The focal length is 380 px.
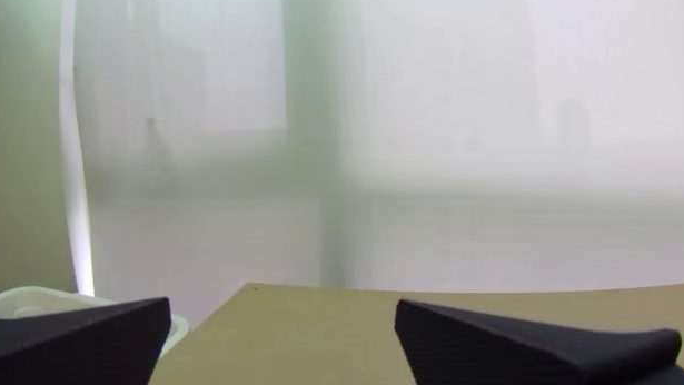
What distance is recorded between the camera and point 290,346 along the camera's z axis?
396mm

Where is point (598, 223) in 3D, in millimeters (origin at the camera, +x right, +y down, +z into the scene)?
(459, 46, 567)

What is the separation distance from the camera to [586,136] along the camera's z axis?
55.8 cm

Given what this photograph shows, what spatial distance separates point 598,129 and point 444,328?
0.650 metres

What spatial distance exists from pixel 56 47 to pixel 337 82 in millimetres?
630

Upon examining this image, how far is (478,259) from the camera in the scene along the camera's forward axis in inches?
23.78

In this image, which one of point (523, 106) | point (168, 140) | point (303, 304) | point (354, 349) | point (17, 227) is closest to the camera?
point (354, 349)

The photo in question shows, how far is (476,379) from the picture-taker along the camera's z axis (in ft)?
0.232

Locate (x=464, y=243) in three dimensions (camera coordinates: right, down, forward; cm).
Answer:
(20.2, 8.0, 60.4)

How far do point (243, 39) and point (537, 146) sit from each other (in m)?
0.518

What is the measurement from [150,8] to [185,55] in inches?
5.31

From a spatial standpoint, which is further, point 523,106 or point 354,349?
point 523,106

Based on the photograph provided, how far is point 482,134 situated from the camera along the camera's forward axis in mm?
581

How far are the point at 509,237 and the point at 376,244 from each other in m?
0.227

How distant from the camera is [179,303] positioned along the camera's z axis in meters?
0.671

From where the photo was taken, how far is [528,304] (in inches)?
19.09

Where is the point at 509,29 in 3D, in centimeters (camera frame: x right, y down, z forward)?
(28.6, -26.7, 55.3)

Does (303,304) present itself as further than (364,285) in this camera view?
No

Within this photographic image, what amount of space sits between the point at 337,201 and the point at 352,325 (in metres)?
0.225

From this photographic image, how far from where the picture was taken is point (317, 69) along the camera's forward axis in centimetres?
59.3

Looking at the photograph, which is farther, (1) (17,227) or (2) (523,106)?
(1) (17,227)

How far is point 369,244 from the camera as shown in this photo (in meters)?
0.620

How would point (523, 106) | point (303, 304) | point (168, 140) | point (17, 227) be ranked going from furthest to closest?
point (17, 227) > point (168, 140) > point (523, 106) > point (303, 304)
